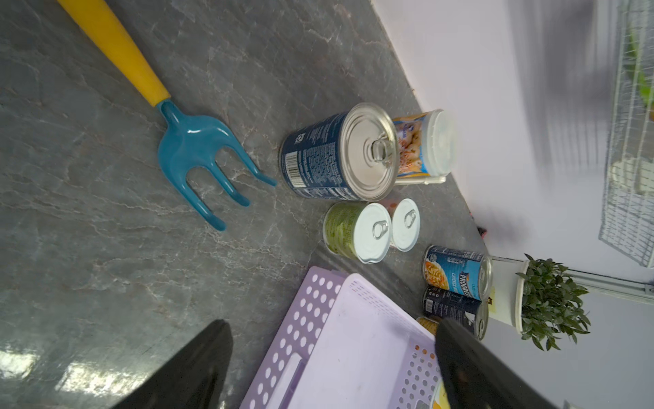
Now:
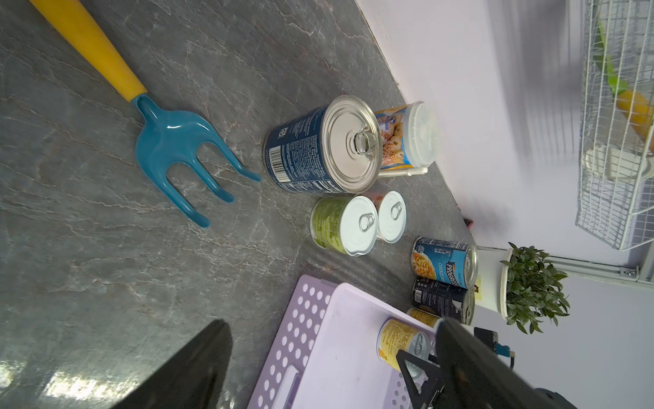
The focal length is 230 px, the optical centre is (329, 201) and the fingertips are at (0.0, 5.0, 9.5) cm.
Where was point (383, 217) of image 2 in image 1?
[396, 224]
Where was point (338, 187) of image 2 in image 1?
[354, 195]
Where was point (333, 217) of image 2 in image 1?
[347, 224]
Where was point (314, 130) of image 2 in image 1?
[332, 137]
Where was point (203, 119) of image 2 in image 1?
[223, 124]
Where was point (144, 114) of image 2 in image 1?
[167, 118]
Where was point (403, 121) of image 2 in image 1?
[422, 129]
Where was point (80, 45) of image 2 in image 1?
[110, 51]
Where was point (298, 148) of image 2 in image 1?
[315, 155]
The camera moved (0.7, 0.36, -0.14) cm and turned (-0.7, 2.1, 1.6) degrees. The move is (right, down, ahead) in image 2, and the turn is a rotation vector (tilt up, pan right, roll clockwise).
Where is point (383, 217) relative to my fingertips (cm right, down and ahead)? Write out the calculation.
Match in image 1: (396, 224)
Lens distortion: small
Without the rotation = (396, 224) rotated by (0.7, -2.1, -1.6) degrees = (387, 219)
Parallax in x = 387 - 383 = 4 px, too small to triangulate
Depth ≈ 33.7 cm
Right of the camera = (x - centre x) × depth / focal length = (383 - 329) × 33.7 / 230 = 7.9 cm
Down from the camera = (y - centre y) × depth / focal length = (217 - 201) × 33.7 / 230 = 2.3 cm
From the fingertips = (right, down, depth) - fingertips = (7.9, 2.3, 33.7) - (0.0, 5.0, 9.5) = (7.9, -2.7, 24.2) cm
Is that point where the fingertips would close? no
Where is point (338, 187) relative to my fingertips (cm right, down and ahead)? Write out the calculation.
Match in image 1: (354, 195)
Lens distortion: small
Without the rotation = (354, 195) rotated by (0.7, -2.1, -1.6) degrees = (345, 192)
Parallax in x = 345 - 338 = 7 px, too small to triangulate
Depth ≈ 21.1 cm
Right of the camera = (x - centre x) × depth / focal length = (338 - 329) × 21.1 / 230 = 0.8 cm
Down from the camera = (y - centre y) × depth / focal length = (187 - 201) × 21.1 / 230 = -1.3 cm
From the fingertips = (right, down, depth) - fingertips = (0.8, -1.3, 21.1) - (0.0, 5.0, 9.5) = (0.8, -6.3, 11.6) cm
Is that point where the fingertips would close? no
